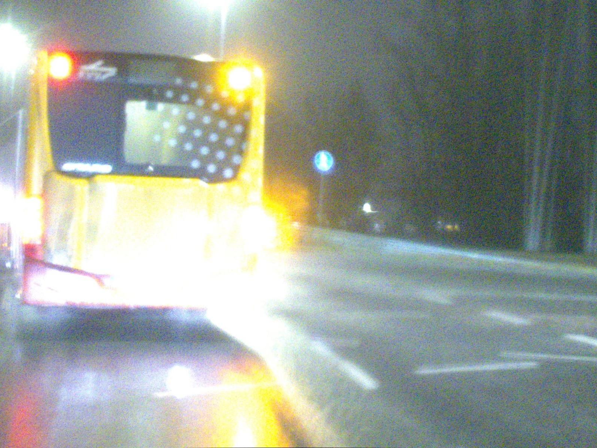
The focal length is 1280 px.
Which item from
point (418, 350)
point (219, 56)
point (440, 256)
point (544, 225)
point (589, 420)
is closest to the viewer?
point (589, 420)

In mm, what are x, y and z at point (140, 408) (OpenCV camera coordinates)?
(-1592, 1850, 12904)

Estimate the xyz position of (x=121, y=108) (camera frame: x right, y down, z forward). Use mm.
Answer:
(-1769, -1151, 12788)

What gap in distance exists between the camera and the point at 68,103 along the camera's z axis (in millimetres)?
12735

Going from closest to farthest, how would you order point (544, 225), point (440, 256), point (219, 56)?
point (219, 56) < point (440, 256) < point (544, 225)

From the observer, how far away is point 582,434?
883 centimetres

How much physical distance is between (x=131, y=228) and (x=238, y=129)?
1.50 m

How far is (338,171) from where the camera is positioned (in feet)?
137

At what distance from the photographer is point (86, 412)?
12752 mm

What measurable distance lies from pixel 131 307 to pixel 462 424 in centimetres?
479

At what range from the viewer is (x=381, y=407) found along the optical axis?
9.80m

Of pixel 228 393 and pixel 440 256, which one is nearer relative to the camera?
pixel 228 393

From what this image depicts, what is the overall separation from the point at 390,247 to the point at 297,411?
22.3m

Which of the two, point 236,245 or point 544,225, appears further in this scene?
point 544,225

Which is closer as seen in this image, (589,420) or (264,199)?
(589,420)

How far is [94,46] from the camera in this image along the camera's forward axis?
1261 centimetres

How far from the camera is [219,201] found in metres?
13.0

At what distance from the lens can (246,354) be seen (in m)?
13.1

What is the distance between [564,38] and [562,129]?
3011 millimetres

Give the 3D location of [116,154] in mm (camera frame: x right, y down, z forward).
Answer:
(-1833, -697, 12828)

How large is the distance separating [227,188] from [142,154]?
934 mm

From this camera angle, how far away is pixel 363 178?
137 ft

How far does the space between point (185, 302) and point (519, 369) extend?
3.40 meters
